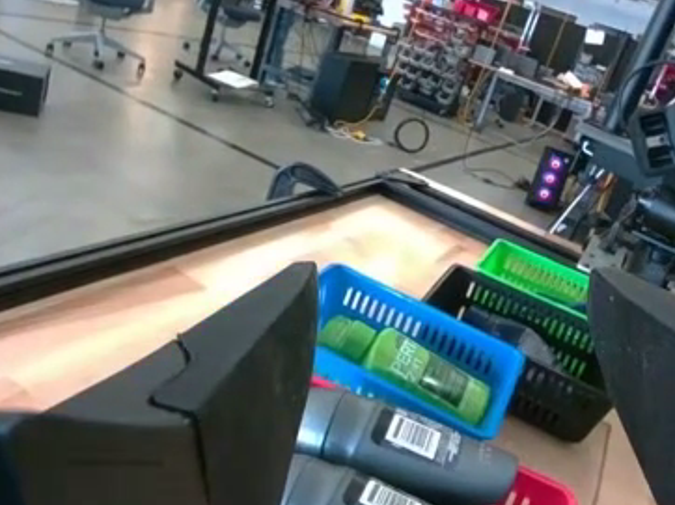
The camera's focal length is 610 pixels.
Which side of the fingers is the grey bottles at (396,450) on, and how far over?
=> 1.3 cm left
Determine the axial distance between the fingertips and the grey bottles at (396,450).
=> 11.2 cm
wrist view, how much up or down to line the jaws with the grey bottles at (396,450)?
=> 14.4 cm down
